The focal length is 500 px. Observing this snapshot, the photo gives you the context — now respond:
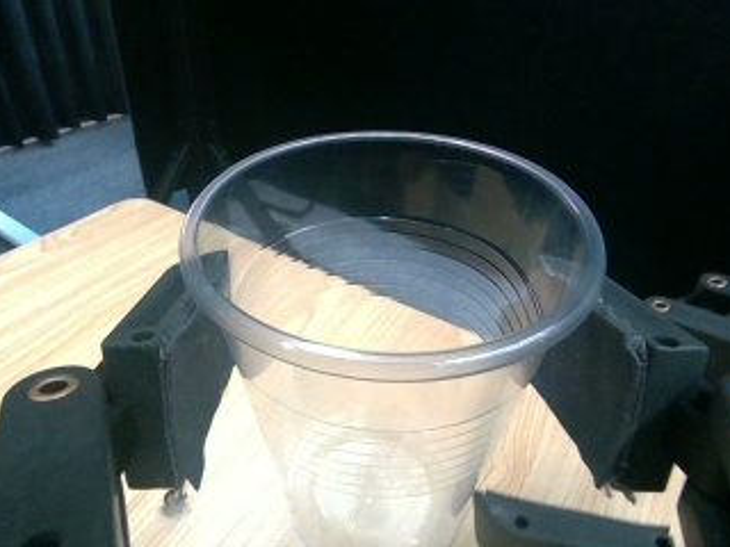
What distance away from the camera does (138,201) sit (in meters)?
0.487

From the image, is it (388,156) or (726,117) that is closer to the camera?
(388,156)

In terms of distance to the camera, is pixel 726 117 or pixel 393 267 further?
pixel 726 117

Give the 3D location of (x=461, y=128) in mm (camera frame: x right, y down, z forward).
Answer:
(196, -296, 1027)

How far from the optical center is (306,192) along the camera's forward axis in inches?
4.22

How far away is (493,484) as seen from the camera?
0.898 ft

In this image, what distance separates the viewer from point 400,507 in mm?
87

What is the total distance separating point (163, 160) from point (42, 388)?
1.474 meters

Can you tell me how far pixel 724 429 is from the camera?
6.4cm

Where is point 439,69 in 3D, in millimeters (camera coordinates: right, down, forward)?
(146, -409, 1001)

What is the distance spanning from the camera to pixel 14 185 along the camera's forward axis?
5.540 ft

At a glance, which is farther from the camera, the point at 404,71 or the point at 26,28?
the point at 26,28

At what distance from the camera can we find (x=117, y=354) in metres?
0.069

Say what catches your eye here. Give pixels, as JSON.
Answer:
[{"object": "clear cup", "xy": [386, 377]}]

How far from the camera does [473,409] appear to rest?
70 mm

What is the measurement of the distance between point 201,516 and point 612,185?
879 millimetres

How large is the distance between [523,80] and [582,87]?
10.3 cm

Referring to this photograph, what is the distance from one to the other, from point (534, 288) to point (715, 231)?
36.11 inches
